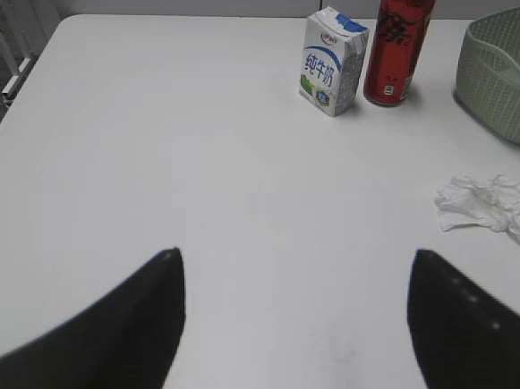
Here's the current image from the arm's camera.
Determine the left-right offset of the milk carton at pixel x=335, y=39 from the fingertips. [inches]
1.8 inches to the right, roughly.

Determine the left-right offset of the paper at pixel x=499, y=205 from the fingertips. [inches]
7.9 inches to the right, roughly.

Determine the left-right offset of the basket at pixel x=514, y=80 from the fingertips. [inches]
8.9 inches to the right, roughly.

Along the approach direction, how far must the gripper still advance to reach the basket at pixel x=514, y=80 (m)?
0.350 meters in the pointing direction.

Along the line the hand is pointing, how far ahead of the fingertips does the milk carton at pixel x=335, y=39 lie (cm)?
36.3 centimeters ahead.

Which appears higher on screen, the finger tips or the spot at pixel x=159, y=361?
In the image, the finger tips appear higher than the spot at pixel x=159, y=361.

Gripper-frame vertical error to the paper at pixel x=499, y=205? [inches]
You'd move 4.6 inches down.

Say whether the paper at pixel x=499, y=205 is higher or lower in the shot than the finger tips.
In the shot, the paper at pixel x=499, y=205 appears higher than the finger tips.

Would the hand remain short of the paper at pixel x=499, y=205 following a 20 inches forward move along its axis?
no

